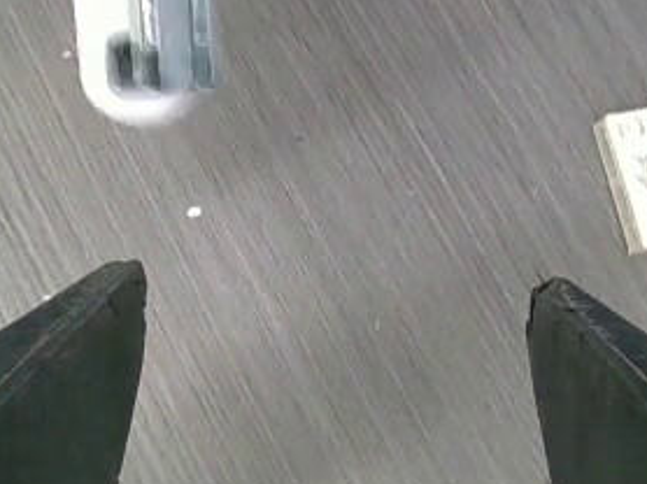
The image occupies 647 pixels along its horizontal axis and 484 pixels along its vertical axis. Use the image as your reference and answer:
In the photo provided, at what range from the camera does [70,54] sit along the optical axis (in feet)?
1.165

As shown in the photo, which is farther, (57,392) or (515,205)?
(515,205)

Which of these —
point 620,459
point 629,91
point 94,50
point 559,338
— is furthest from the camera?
point 629,91

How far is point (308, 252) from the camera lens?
1.147ft

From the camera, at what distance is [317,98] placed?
35.8 cm

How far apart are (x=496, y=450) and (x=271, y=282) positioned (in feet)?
0.344

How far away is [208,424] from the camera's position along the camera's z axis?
33.9cm

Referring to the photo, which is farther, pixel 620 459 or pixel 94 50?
pixel 94 50

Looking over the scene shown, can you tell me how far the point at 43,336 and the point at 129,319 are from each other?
3.0cm

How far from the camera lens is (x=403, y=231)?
1.156 ft

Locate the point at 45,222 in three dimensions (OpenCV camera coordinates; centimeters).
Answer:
(-10.4, -0.8, 34.6)

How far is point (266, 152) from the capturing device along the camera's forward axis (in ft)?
1.161

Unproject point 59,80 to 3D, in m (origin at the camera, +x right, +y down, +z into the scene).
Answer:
(-0.103, -0.063, 0.354)

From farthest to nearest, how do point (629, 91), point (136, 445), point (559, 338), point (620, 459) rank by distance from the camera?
1. point (629, 91)
2. point (136, 445)
3. point (559, 338)
4. point (620, 459)

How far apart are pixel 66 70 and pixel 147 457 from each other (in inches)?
5.90

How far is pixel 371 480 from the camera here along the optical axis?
0.339 m

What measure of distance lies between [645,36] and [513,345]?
140 millimetres

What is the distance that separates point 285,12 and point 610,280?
167mm

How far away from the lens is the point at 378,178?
1.164ft

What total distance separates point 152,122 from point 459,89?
122mm

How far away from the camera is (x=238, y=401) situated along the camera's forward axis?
1.119ft

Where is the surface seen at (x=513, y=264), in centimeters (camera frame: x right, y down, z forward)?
(7.4, 0.8, 35.3)

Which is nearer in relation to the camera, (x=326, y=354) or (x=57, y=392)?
(x=57, y=392)
